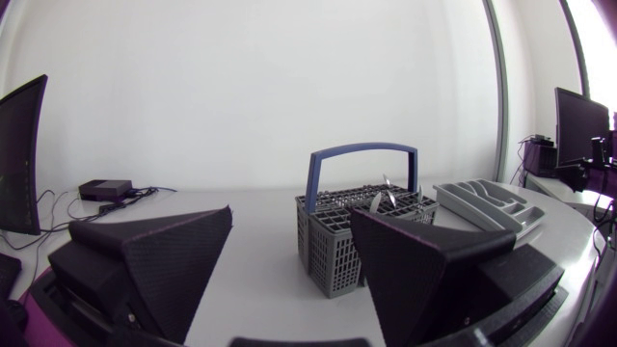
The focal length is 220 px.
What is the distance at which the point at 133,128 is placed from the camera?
0.695 meters

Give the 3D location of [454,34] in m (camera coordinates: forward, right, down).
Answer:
(0.833, 0.852, -0.677)

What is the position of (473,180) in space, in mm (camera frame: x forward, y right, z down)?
(619, 646, 87)

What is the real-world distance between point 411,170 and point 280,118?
527mm

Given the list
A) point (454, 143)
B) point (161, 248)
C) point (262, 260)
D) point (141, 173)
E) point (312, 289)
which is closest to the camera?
point (161, 248)

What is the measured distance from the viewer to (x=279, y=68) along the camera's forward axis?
75.2 centimetres

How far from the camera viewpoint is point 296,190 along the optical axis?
0.797 metres

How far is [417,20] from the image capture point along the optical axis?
0.793m

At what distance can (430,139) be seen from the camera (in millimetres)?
904

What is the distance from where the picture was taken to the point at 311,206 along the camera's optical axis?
30.7cm

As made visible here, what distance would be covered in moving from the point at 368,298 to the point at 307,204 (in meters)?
0.175

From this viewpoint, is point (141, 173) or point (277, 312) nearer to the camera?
point (277, 312)

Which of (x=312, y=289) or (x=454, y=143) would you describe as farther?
(x=454, y=143)

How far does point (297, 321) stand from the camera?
0.231 metres

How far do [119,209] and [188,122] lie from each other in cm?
40.9

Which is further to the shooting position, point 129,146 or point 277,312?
point 129,146

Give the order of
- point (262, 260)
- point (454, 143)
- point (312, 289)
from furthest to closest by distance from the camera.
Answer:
1. point (454, 143)
2. point (262, 260)
3. point (312, 289)

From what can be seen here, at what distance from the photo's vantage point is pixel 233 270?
0.337 metres

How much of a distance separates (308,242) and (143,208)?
570 mm

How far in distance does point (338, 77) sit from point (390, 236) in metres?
0.806

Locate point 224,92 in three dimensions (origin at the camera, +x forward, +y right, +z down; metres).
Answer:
(0.737, -0.274, -0.237)

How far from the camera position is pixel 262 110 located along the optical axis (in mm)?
771

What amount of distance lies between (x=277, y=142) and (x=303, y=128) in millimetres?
108
